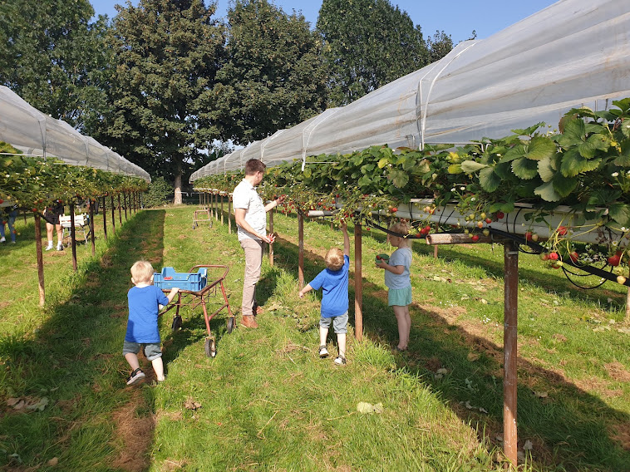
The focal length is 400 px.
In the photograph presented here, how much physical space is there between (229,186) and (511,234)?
11.0m

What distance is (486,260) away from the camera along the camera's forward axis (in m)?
9.64

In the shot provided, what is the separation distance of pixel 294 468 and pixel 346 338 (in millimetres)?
2022

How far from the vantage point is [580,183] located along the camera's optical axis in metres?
1.70

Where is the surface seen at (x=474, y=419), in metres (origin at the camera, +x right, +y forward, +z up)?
(1.34, 3.35, -1.54)

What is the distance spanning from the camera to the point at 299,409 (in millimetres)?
3572

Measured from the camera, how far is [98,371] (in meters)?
4.25

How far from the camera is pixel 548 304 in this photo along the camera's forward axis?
6445 mm

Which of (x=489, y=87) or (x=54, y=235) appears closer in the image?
(x=489, y=87)

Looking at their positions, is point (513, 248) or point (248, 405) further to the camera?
point (248, 405)

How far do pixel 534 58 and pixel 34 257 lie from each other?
36.1 feet

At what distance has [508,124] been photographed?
8.21 feet

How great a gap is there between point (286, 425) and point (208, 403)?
816 millimetres

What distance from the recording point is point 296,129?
7586mm

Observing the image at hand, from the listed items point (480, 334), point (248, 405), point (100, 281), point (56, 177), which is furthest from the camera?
point (100, 281)

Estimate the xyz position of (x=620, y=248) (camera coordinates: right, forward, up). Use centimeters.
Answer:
(125, 163, -5)

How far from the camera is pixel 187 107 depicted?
1144 inches

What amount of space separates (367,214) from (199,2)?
33.4 m

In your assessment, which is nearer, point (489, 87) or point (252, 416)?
point (489, 87)

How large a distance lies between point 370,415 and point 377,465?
56cm

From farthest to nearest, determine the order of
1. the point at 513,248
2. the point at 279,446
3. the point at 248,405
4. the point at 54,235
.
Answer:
the point at 54,235
the point at 248,405
the point at 279,446
the point at 513,248

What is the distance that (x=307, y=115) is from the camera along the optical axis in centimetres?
3112

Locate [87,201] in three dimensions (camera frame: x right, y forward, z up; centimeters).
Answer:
(-616, 1077, 93)
